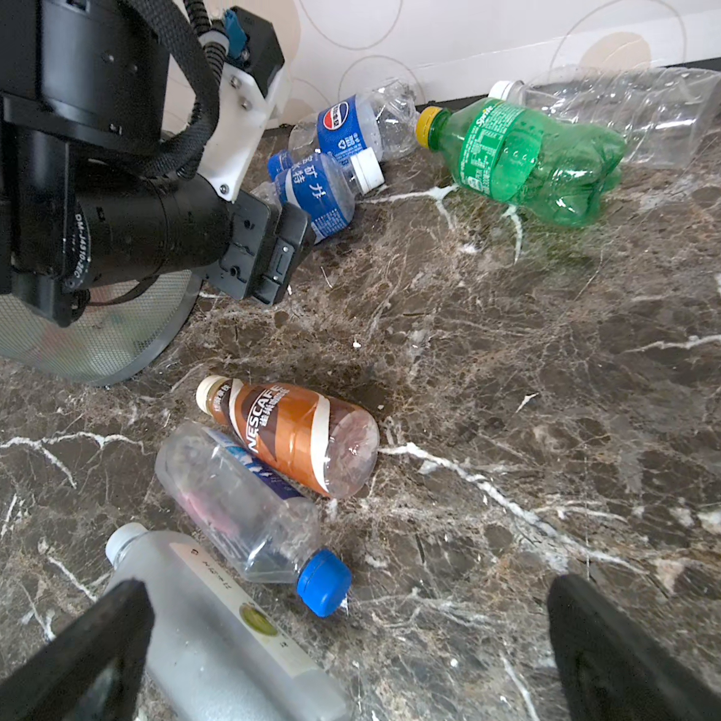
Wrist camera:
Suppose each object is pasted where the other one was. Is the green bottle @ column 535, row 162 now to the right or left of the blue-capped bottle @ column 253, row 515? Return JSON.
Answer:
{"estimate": "left"}
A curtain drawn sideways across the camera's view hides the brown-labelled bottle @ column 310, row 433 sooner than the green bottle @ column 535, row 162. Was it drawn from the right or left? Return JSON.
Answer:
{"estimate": "left"}
